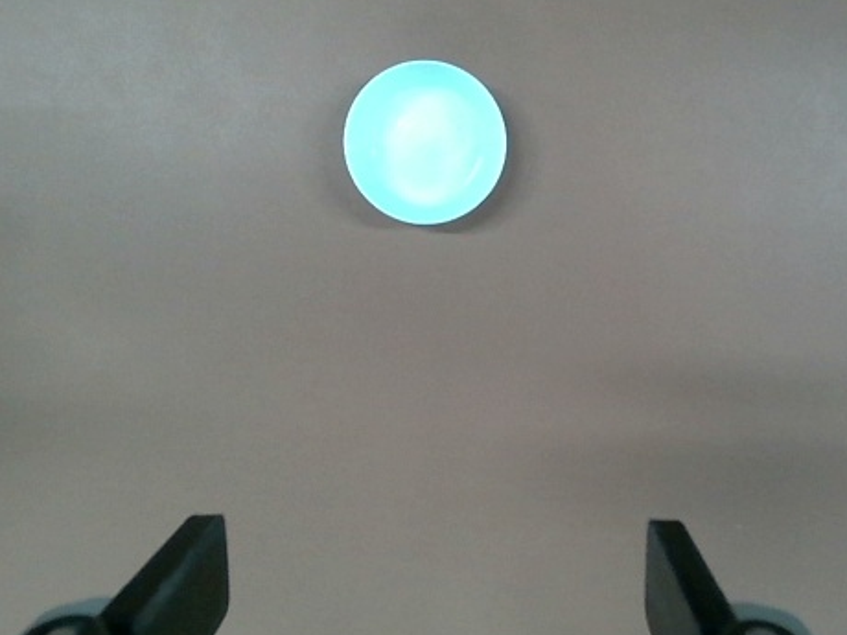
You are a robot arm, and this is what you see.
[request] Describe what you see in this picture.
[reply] A round, pale turquoise bowl-like object sits on a plain grey-brown surface, with two dark gripper fingers showing at the bottom corners.
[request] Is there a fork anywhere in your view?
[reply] No, there is no fork in view.
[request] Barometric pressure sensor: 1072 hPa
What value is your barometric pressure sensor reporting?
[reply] My barometric pressure sensor reads 1072 hPa.
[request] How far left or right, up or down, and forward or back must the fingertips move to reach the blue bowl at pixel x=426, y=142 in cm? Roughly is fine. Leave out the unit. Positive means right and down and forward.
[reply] [-4, -12, +42]
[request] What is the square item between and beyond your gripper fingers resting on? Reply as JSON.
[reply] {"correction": "the item is round, not square", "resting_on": "a plain grey-brown surface"}
